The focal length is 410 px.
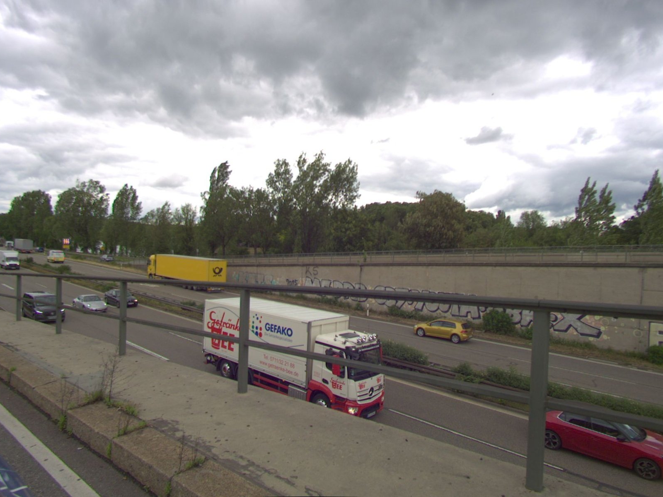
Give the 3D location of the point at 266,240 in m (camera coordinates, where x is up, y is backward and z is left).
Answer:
(1.32, -64.40, 10.31)

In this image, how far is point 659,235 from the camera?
3530 cm

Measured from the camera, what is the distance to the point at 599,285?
94.4 feet

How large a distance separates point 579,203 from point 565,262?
6.61 metres

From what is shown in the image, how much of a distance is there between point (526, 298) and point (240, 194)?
149 feet

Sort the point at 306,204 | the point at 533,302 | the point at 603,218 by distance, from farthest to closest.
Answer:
1. the point at 306,204
2. the point at 603,218
3. the point at 533,302

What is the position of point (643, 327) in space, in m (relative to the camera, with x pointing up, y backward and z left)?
(-4.89, -27.26, -19.79)

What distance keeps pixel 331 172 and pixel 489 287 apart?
37505 mm

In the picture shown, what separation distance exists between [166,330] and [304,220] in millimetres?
37199

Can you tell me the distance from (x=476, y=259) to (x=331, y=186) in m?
29.9

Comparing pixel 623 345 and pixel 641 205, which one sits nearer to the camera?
pixel 623 345

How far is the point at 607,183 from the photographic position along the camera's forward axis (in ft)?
146

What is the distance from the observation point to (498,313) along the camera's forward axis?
32.7 metres

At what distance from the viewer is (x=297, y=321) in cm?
1733

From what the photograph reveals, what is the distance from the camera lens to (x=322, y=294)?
4432cm

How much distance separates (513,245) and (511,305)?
40.1 ft

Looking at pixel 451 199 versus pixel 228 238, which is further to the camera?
pixel 228 238

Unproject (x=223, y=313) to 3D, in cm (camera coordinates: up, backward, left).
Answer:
(-292, -1898, 502)

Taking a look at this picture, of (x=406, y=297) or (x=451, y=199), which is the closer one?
(x=406, y=297)

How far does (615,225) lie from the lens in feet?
143

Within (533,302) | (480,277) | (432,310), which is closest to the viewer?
(533,302)

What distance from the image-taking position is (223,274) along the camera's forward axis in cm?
4813

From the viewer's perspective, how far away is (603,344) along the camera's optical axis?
28.6 m
